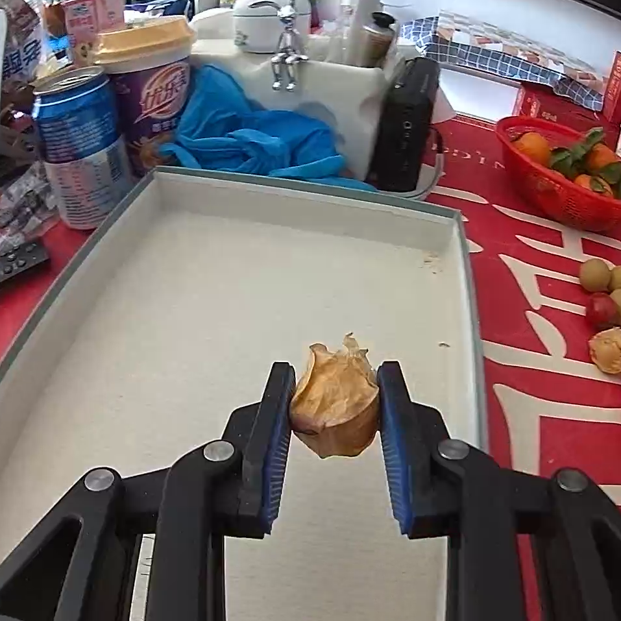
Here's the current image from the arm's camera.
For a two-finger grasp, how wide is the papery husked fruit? 2.3 cm
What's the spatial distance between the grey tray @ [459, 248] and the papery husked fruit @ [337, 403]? 15.2 cm
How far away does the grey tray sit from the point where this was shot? 22.5 cm
